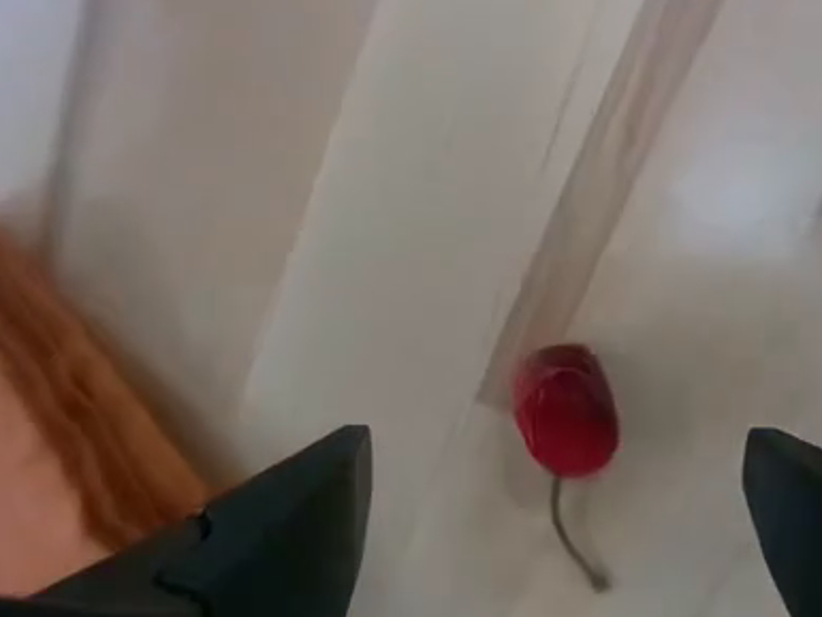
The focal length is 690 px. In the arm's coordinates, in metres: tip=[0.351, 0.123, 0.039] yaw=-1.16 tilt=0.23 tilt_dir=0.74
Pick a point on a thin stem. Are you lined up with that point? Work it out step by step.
Thin stem: at (560, 519)
Going straight down, the gripper lands at: (560, 436)
Offset right in the image ~ 0.001 m
Offset up in the image ~ -0.023 m
Image right, in the arm's axes = (cos(yaw), sin(yaw)) = (cos(-1.16), sin(-1.16)) = (0.399, -0.917)
Image up, in the arm's axes = (-sin(yaw), cos(yaw)) = (0.917, 0.399)
Move = offset right * image right + offset up * image up = 0.001 * (0.399, -0.917) + (-0.023) * (0.917, 0.399) = (-0.021, -0.010) m
Target = tip + move = (0.351, 0.123) + (-0.021, -0.010) = (0.330, 0.113) m
Distance to move = sqrt((-0.021)**2 + (-0.010)**2) = 0.023 m
Lined up (within 0.02 m)? 0.023 >= 0.02, so no
